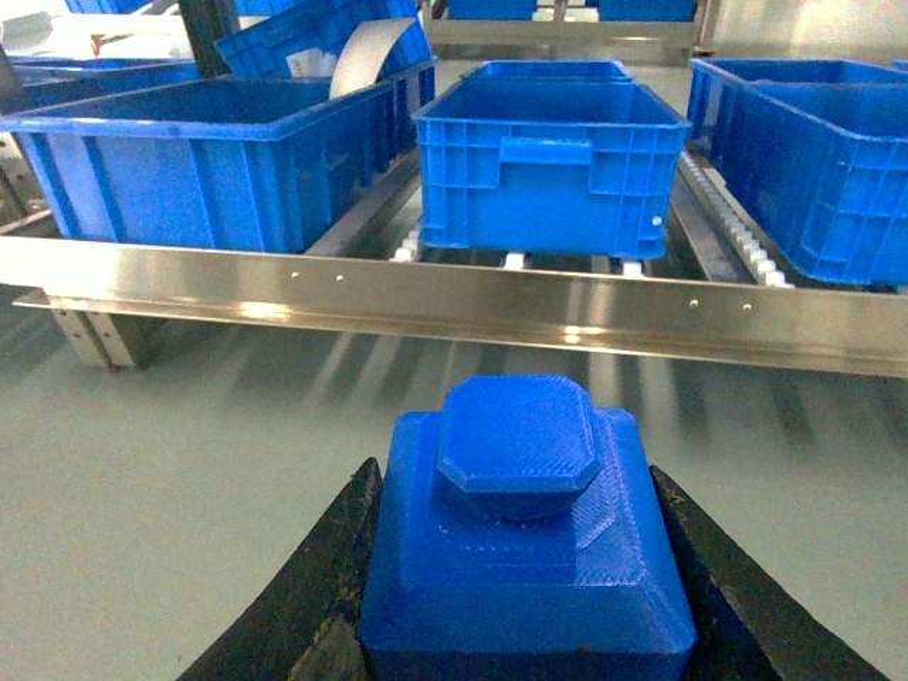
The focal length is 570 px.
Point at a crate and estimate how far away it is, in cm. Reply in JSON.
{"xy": [525, 173], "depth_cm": 66.8}
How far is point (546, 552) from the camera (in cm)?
7.0
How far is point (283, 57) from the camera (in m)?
1.060
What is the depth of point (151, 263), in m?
0.712
